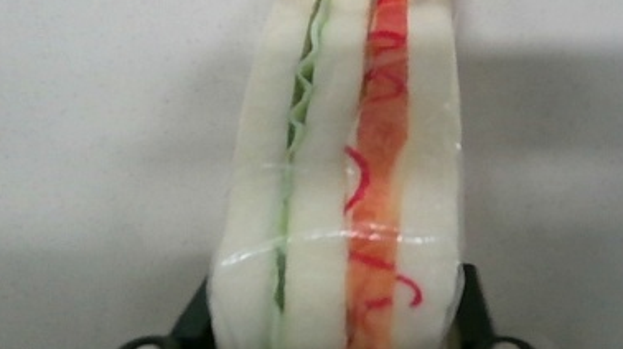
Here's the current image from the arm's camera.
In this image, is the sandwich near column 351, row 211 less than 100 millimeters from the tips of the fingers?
Yes.

